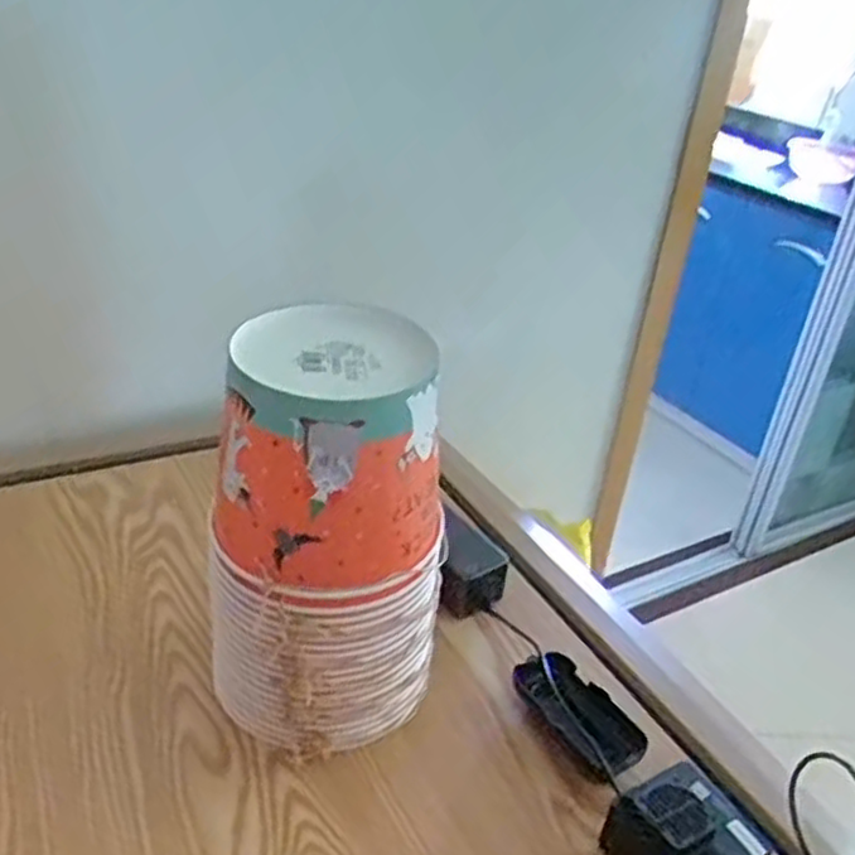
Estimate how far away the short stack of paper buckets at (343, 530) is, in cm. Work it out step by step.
Edges: (326, 305), (326, 755)
Actual size ≈ 30.7 cm
Size in pixels = 755 - 305 = 450 px
Focal length ≈ 850 px
Depth = focal length × actual size / size in pixels = 850 × 30.7 / 450 = 58.0 cm
